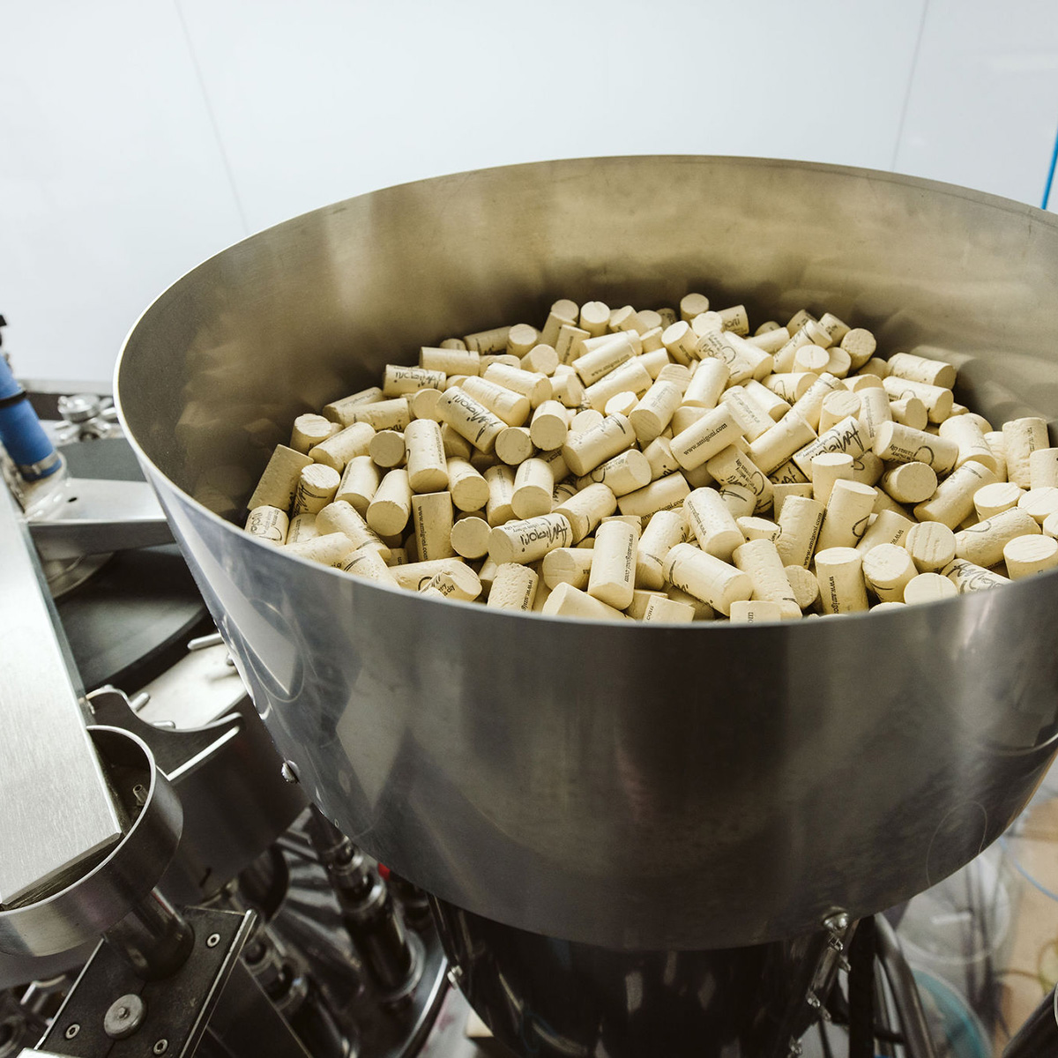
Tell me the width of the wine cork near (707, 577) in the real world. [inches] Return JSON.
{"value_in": 0.8}
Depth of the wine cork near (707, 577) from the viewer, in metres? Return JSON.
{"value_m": 0.520}
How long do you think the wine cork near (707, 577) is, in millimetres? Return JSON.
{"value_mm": 43}
